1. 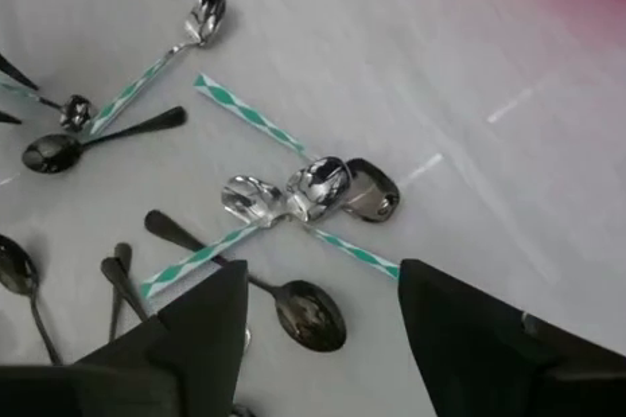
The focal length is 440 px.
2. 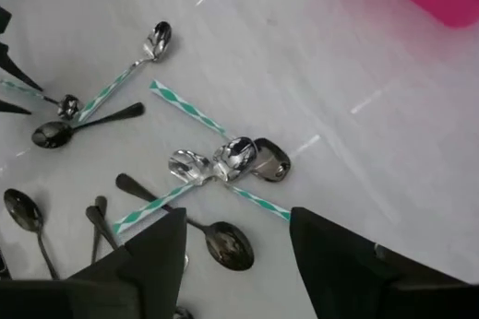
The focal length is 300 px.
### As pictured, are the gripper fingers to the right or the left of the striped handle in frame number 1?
right

